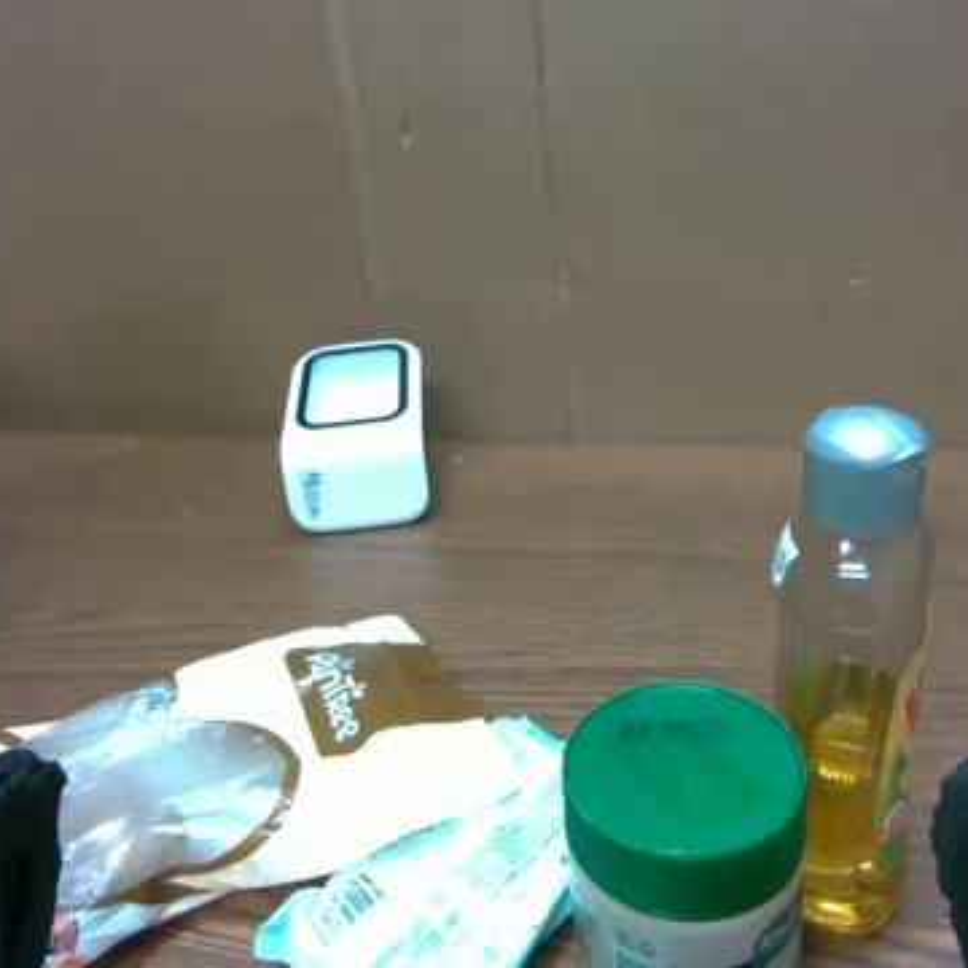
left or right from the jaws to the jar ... Right.
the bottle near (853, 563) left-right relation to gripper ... Right.
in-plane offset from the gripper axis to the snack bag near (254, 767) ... Left by 0.099 m, down by 0.159 m.
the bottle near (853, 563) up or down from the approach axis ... Down.
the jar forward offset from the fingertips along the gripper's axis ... 0.104 m.
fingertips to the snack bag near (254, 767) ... 0.257 m.
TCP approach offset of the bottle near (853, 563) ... 0.128 m.
